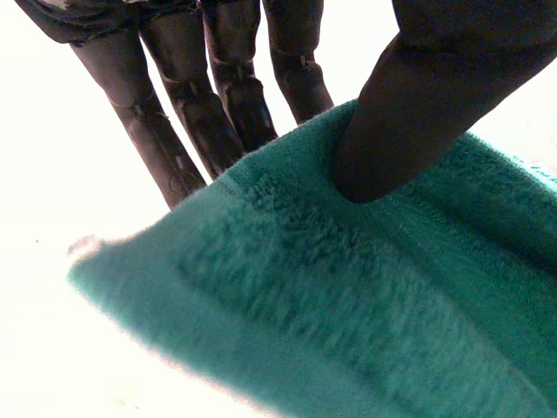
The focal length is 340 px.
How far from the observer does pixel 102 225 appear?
68.7 centimetres

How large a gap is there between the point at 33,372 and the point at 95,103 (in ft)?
1.721

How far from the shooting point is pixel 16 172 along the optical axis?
668 mm

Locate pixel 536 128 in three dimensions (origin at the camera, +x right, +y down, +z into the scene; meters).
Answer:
(0.876, -0.285, 1.153)

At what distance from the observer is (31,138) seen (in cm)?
67.6

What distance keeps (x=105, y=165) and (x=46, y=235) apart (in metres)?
0.176

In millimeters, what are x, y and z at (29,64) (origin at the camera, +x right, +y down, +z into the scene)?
(-501, -297, 679)

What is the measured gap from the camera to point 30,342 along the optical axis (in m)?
0.593

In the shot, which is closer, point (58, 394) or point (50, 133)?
point (58, 394)

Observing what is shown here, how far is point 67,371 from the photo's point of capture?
0.592m

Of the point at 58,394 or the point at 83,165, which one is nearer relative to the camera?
the point at 58,394

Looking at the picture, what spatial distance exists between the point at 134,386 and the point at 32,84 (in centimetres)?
62.1

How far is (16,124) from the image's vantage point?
670 millimetres

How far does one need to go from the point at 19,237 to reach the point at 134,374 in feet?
1.111

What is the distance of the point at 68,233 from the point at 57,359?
0.750 feet

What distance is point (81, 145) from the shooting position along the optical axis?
27.60 inches

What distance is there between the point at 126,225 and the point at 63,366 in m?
0.271

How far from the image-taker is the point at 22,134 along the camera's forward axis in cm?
67.0

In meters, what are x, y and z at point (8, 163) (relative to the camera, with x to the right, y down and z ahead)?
(-0.532, -0.096, 0.665)

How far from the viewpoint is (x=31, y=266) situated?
637mm

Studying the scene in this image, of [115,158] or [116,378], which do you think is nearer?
[116,378]
